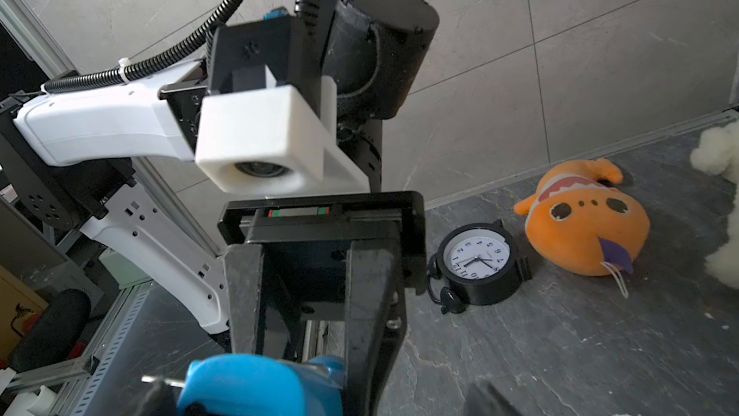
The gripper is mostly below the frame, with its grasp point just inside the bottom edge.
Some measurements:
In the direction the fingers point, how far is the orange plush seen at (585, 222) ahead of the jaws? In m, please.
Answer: About 0.284 metres along the axis.
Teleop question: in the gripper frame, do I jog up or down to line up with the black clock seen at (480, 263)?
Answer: Move the gripper down.
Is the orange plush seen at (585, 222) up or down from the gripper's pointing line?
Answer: Move down.
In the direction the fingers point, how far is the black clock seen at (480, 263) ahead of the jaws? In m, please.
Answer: About 0.334 metres along the axis.
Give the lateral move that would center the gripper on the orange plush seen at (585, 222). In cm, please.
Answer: I'd say 28.4 centimetres to the right.
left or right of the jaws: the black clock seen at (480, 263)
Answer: Easy: right.
